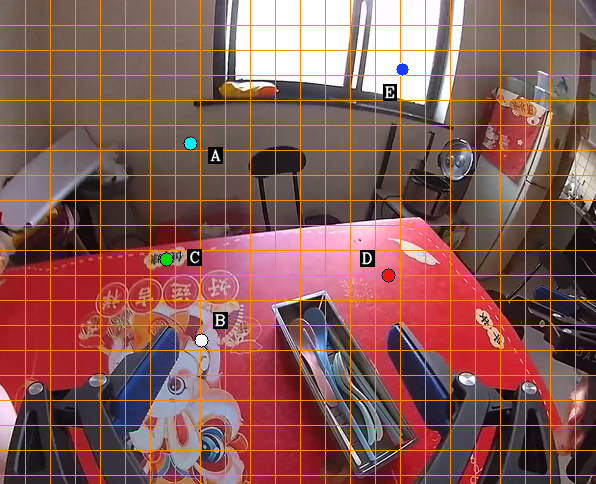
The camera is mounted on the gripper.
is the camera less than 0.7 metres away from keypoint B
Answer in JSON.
{"estimate": true}

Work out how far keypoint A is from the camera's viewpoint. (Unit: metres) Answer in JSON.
{"estimate_m": 1.033}

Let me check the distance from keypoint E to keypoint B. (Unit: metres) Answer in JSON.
{"estimate_m": 1.708}

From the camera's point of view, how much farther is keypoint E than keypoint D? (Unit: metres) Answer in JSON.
{"estimate_m": 0.711}

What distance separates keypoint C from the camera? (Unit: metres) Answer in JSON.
{"estimate_m": 0.492}

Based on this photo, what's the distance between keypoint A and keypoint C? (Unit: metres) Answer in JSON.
{"estimate_m": 0.751}

